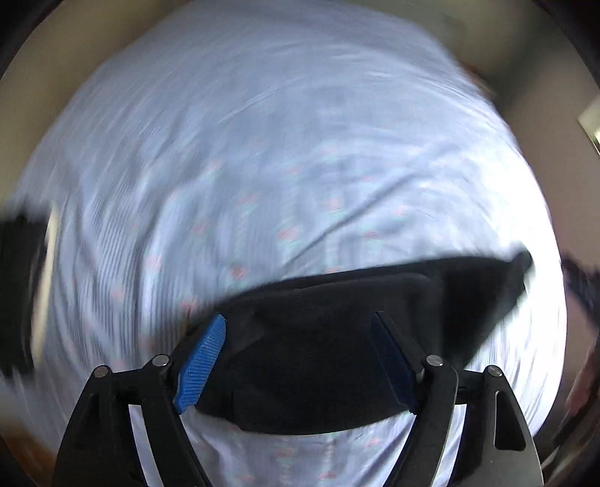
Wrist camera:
how far away is the point at (x=222, y=391) from the camera in this shot
Answer in m. 0.192
camera to the point at (x=373, y=413) distance pls
Answer in m. 0.194
What's the camera's distance to the point at (x=146, y=327)? Answer in m. 0.204
How far is the point at (x=345, y=108) from me, looking through this camera? Answer in m. 0.331
Which is closer to where the photo was taken from, the point at (x=348, y=377) or the point at (x=268, y=169)? point at (x=348, y=377)
The point at (x=335, y=287) — depth? Answer in m. 0.226
